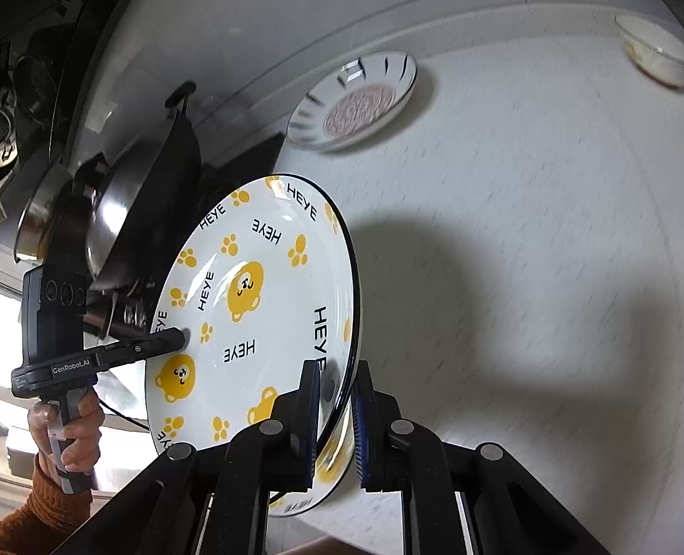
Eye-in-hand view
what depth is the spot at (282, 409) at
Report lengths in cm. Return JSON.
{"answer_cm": 9.5}
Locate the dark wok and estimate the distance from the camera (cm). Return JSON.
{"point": [153, 201], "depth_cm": 29.8}
